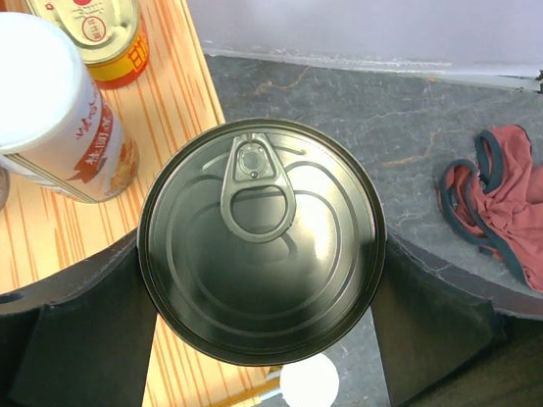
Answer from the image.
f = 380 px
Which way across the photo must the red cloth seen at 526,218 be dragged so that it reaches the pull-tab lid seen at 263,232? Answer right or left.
Left.
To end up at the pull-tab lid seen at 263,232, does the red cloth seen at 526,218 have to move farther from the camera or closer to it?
Closer.
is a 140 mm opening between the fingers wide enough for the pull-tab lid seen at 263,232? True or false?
True.
